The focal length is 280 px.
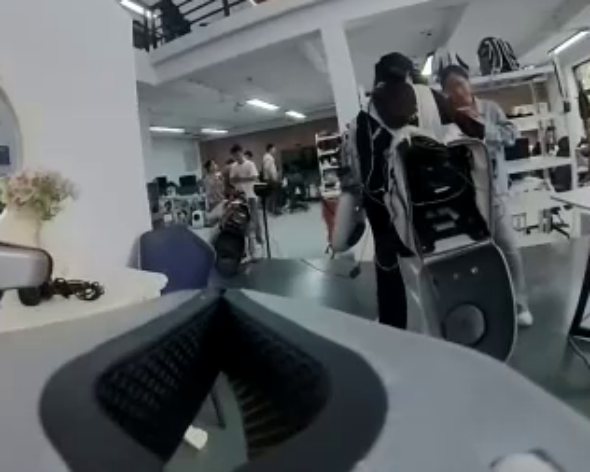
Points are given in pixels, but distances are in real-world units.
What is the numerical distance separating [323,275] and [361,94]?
1707 millimetres

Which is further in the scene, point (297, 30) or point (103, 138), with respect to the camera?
point (297, 30)

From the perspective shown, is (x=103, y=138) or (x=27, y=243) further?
(x=103, y=138)

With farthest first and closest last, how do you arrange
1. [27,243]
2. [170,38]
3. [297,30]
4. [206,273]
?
[170,38] → [297,30] → [206,273] → [27,243]

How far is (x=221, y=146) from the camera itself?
5.13 meters

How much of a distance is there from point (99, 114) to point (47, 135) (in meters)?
0.30

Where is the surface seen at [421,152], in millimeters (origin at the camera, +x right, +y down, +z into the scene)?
(399, -241, 858)

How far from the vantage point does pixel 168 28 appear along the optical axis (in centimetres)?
277.2

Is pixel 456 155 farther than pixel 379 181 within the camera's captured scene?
No

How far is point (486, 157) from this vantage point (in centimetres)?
83.5

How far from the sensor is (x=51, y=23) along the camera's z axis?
63.7cm

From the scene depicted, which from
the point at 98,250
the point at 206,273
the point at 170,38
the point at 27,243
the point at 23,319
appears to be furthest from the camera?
the point at 170,38

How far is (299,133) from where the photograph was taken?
19.007ft

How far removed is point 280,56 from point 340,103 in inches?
49.28

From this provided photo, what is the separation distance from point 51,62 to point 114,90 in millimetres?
361

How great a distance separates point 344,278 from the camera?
8.858 feet

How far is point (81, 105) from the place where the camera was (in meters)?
0.87

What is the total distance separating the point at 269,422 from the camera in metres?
0.09

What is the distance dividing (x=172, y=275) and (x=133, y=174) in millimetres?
532

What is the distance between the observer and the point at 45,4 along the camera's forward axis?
23.13 inches

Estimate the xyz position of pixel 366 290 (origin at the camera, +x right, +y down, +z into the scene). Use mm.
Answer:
(583, 444, 2423)

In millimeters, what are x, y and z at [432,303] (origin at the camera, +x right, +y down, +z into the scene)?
(450, 230, 959)

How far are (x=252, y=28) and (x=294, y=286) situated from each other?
8.539 feet
